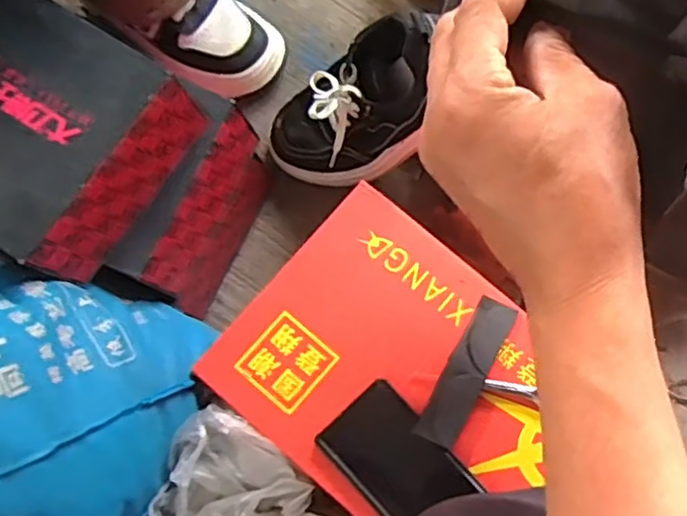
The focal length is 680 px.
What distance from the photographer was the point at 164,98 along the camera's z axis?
0.53 metres

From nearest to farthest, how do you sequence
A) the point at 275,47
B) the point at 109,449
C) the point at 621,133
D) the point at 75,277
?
the point at 621,133
the point at 109,449
the point at 75,277
the point at 275,47

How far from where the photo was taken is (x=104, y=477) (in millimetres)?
509

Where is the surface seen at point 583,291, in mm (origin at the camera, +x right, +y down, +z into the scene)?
(91, 13, 245)

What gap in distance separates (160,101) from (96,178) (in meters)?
0.07

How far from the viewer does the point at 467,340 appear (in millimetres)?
551

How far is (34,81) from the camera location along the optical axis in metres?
0.54

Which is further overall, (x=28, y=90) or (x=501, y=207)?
(x=28, y=90)

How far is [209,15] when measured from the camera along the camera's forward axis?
727mm

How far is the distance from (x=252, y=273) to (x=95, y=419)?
0.840 feet

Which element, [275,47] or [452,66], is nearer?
[452,66]

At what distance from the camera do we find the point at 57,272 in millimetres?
544

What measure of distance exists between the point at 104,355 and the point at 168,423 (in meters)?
0.07

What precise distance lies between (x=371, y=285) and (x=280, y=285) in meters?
0.08

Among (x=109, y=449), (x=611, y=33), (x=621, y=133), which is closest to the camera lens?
(x=621, y=133)

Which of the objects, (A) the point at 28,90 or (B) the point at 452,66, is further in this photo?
(A) the point at 28,90

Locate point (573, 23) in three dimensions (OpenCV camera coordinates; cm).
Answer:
(9.7, -9.8, 27.8)

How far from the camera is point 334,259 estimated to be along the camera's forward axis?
0.59 m

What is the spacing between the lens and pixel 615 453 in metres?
0.23

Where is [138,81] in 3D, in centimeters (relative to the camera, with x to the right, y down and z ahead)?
(-13.8, -12.2, 52.2)

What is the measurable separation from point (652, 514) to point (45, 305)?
43.6cm

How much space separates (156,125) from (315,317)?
190mm

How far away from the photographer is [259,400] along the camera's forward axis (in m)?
0.57
